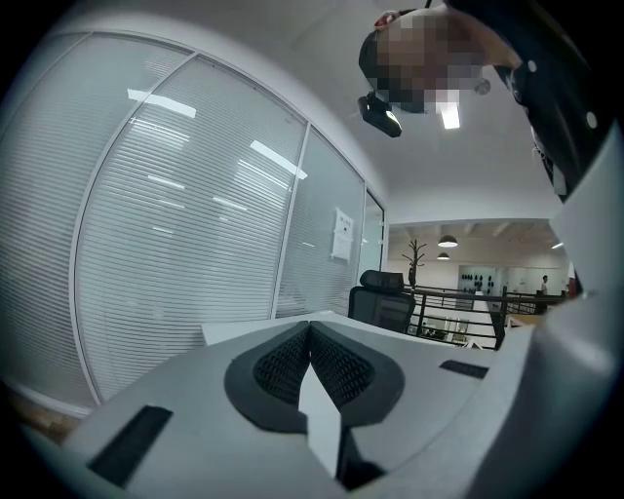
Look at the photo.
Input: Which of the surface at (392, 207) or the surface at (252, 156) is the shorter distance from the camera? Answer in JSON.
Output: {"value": "surface at (252, 156)"}
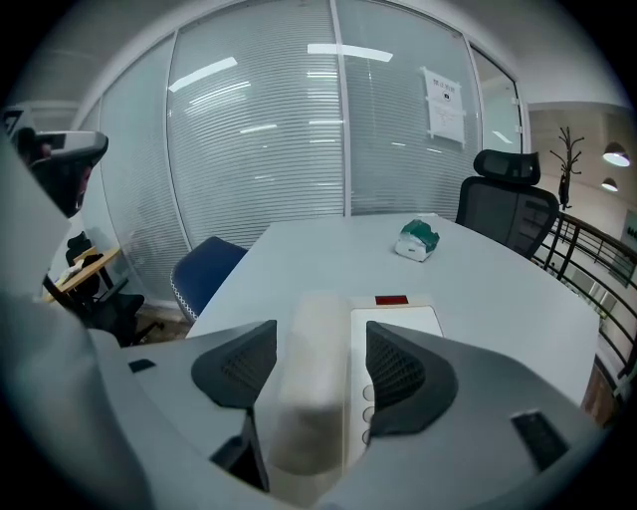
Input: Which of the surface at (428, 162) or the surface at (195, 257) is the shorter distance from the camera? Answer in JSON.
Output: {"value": "surface at (195, 257)"}
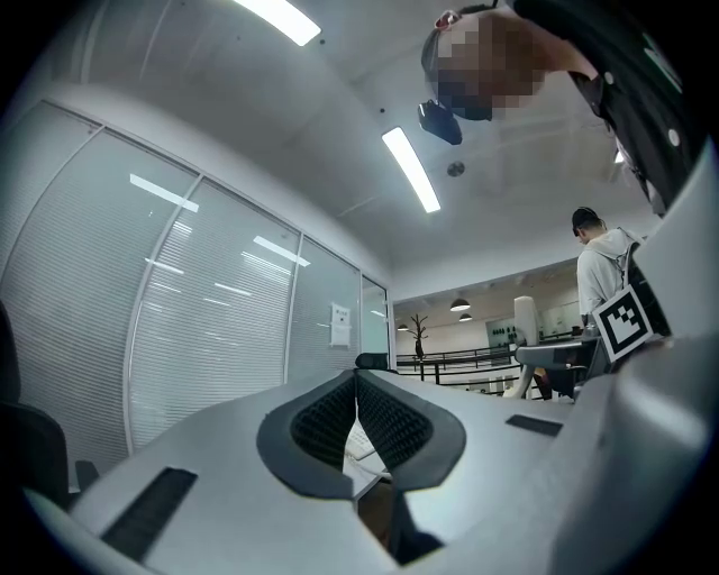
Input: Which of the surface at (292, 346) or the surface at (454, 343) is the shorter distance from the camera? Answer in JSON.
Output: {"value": "surface at (292, 346)"}
